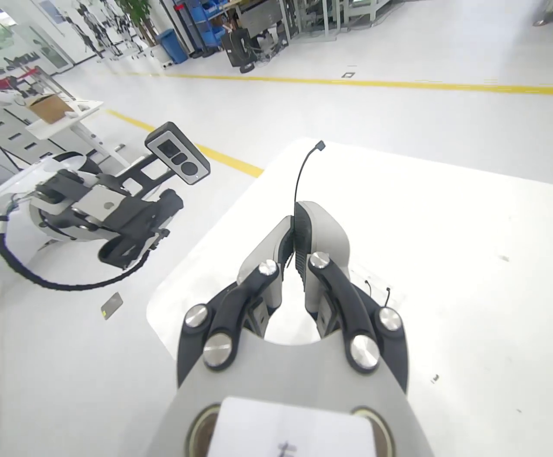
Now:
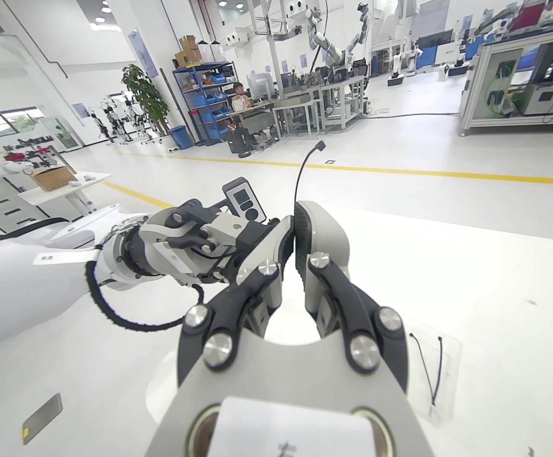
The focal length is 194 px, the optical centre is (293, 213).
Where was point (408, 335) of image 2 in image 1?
[366, 281]
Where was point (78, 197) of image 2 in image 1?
[81, 129]
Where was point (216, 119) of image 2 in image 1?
[209, 15]
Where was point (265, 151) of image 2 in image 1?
[271, 62]
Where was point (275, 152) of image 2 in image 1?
[283, 63]
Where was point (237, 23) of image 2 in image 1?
out of view
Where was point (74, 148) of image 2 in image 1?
[65, 68]
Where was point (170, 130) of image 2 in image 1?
[158, 36]
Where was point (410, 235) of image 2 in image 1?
[402, 179]
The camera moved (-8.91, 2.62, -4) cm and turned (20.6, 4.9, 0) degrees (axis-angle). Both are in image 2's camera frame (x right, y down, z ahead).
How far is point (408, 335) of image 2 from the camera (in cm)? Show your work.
Match in image 1: (366, 281)
Lens distortion: small
Without the rotation = (366, 281) rotated by (-20.6, -4.9, 0) degrees = (361, 371)
Shift in x = 361 − 408 = -47 px
Pixels from centre = 361 − 293 = 68 px
Depth = (focal length × move right − pixels from centre × move ahead) / shift = (194 × (-8.91) − 68 × (-4)) / (-47) = (-1728.54 − (-272)) / (-47) = -1456.54 / (-47) = 31.0 cm
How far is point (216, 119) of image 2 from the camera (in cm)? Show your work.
Match in image 1: (209, 15)
Lens distortion: small
Without the rotation = (209, 15) rotated by (-20.6, -4.9, 0) degrees = (211, 119)
Shift in x = 211 − 216 = -5 px, too small to triangulate
Depth by eye ≈ 449.0 cm
